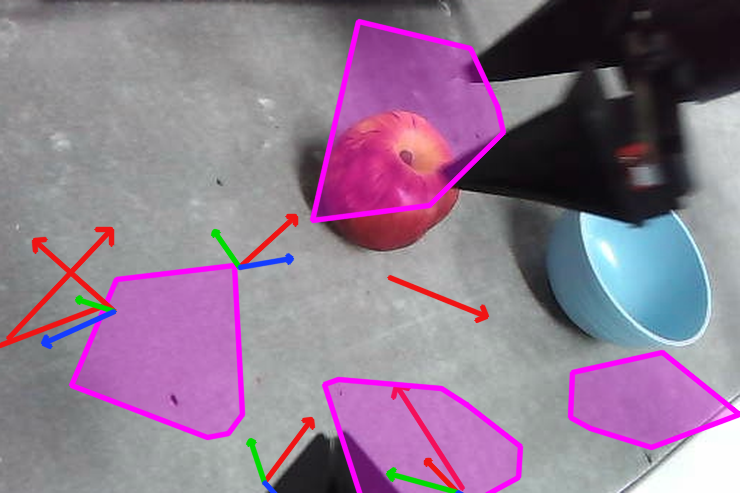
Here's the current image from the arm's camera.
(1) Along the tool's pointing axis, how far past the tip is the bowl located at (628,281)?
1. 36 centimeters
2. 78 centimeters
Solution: 1.
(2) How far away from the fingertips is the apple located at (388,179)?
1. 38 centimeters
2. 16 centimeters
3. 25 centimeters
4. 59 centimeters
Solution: 3.
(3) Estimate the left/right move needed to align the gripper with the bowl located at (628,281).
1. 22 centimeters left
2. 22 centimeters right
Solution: 2.
